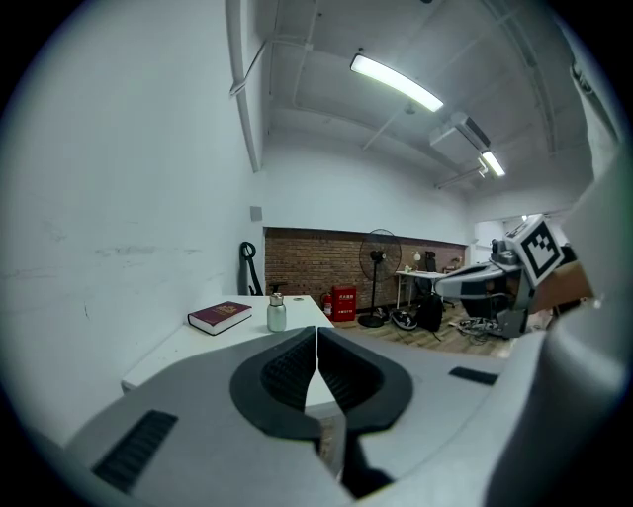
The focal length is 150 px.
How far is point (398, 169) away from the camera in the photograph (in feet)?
8.945

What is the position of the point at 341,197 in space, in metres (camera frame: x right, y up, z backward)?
(0.411, 0.926, -2.377)

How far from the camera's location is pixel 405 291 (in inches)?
114.61

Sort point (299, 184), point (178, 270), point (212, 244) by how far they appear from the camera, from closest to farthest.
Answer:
point (178, 270)
point (212, 244)
point (299, 184)

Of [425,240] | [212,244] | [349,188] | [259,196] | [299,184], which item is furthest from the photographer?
[425,240]

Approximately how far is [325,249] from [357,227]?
65.3 centimetres

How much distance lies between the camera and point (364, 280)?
8.785 feet

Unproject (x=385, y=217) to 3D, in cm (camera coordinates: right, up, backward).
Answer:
(127.2, 66.9, -260.4)

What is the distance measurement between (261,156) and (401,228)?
277.5cm

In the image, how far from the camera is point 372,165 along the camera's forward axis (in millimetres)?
2552

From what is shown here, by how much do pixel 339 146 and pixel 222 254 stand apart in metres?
2.683

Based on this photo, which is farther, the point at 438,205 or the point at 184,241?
the point at 438,205

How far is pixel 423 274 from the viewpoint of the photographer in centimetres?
226.8

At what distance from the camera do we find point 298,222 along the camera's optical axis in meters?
2.203

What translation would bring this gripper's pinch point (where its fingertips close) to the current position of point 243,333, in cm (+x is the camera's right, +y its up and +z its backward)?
(-27.9, -24.4, -37.3)

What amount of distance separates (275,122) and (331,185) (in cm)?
147.3

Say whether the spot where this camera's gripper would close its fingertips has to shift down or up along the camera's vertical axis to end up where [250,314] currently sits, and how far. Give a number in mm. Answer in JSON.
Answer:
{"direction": "down", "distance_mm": 239}

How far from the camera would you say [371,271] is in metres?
2.507

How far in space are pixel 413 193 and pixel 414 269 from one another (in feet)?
5.490

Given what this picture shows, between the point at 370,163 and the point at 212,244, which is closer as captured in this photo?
the point at 212,244

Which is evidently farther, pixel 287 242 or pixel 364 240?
pixel 364 240

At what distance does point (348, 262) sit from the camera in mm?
2590

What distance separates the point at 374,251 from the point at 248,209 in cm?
193.4

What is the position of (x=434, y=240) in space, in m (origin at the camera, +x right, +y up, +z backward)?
(2.799, 0.311, -3.013)

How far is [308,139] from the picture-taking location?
88.14 inches

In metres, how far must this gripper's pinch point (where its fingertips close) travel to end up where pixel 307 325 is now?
0.553

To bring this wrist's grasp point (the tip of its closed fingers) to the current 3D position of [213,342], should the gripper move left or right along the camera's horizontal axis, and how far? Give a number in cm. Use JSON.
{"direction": "left", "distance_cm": 35.0}
